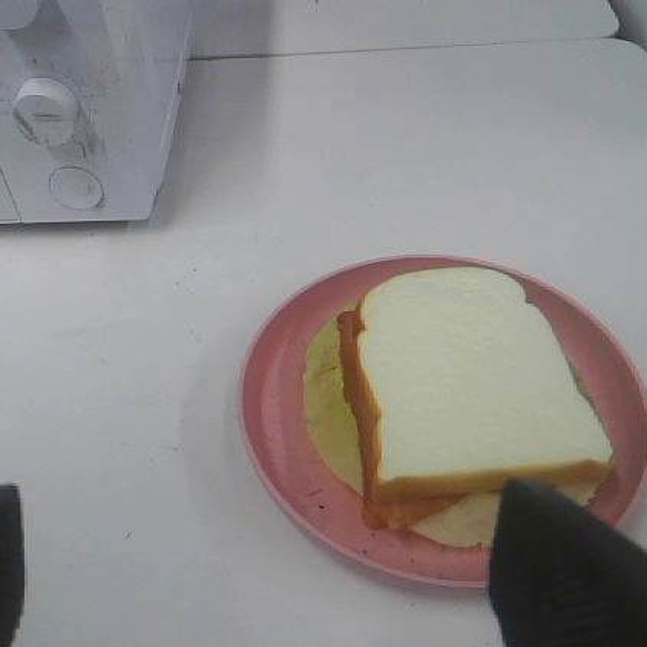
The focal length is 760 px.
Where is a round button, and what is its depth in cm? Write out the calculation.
Pixel: (75, 187)
Opposite edges: (49, 188), (101, 188)
Size in pixels = 101 - 49 = 52 px
Physical size ≈ 3.5 cm
Distance = focal length · physical size / size in pixels = 760 · 3.5 / 52 = 51.2 cm
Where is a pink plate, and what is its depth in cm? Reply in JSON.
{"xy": [313, 497], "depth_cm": 39.4}
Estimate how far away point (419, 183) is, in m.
0.561
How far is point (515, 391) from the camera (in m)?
0.371
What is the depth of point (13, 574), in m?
0.113
